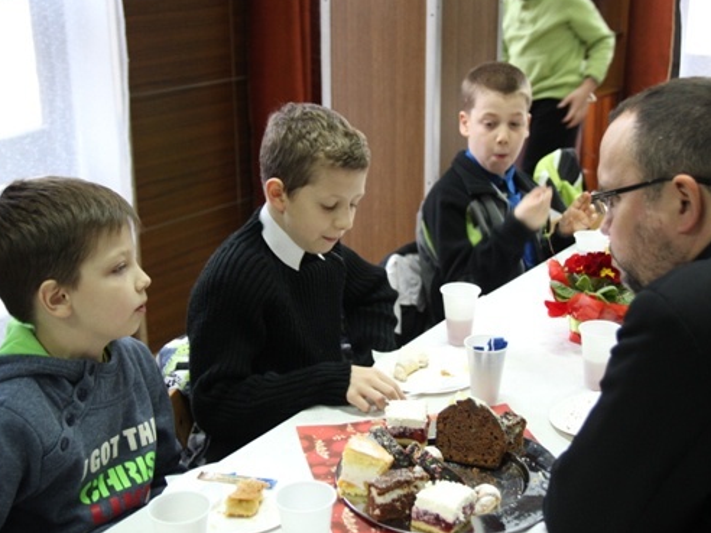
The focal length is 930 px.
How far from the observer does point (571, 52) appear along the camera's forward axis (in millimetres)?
4618

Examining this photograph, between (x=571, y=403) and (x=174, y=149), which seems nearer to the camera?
(x=571, y=403)

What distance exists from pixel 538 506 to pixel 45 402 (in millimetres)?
783

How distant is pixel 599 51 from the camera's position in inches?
182

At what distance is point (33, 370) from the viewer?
1.50 m

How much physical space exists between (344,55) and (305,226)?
204 cm

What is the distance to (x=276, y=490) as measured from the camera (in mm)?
1363

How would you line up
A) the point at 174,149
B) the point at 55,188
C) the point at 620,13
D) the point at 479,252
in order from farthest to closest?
the point at 620,13, the point at 174,149, the point at 479,252, the point at 55,188

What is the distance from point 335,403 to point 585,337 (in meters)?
0.50

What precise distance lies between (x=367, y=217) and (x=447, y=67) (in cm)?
71

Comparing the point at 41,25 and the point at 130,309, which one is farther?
the point at 41,25

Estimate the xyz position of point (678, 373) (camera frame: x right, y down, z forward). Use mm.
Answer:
(384, 127, 1096)

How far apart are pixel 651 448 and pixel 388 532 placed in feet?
1.40

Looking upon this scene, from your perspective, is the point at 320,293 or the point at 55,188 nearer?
the point at 55,188

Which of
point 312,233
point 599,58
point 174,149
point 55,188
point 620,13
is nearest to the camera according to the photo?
point 55,188

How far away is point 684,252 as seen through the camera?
134 cm

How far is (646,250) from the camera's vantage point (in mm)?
1385

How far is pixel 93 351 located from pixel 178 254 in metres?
2.30

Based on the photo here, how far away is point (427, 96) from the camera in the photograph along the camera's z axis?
368 centimetres

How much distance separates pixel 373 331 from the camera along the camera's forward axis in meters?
2.25

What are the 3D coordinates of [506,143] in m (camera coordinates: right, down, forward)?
(0.46, -0.37, 2.80)

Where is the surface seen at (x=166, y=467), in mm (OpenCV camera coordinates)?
(-353, 377, 1771)

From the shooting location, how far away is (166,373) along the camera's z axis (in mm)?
2010
